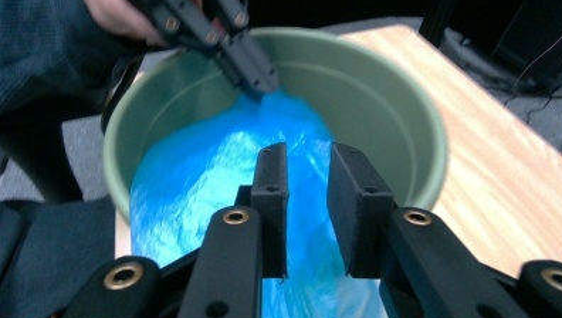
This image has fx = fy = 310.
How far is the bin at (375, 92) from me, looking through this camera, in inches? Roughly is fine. 10
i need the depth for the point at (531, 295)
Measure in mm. 52
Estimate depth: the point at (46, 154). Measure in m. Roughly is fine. 0.48
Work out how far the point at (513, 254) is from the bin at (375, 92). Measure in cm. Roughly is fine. 26
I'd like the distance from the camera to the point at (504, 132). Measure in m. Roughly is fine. 0.47
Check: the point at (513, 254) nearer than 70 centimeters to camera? Yes.
